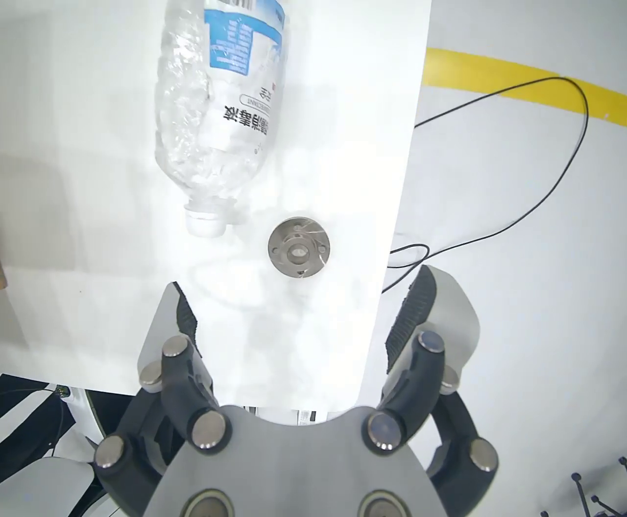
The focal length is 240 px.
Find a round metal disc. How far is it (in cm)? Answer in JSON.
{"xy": [299, 246], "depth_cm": 21.2}
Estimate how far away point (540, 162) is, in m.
0.758
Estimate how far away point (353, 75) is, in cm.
17.4
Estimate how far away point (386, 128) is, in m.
0.186
